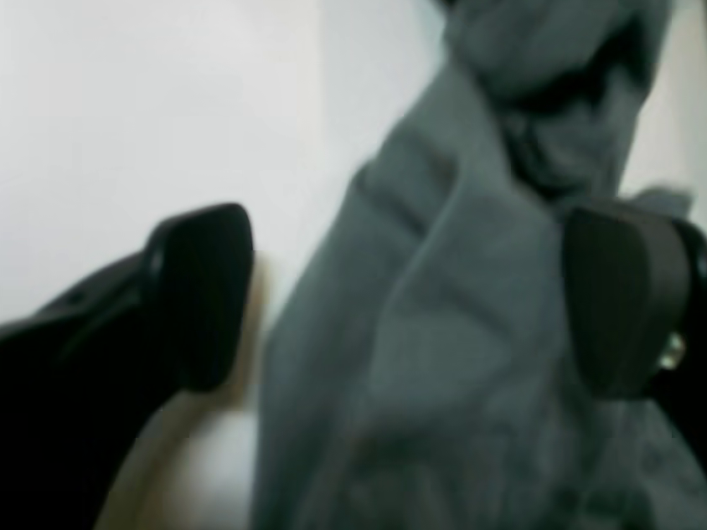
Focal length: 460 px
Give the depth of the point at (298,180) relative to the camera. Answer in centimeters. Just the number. 14
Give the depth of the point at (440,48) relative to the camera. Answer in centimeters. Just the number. 18
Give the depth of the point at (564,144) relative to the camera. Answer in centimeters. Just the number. 14
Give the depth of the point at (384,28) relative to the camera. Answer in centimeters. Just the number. 17
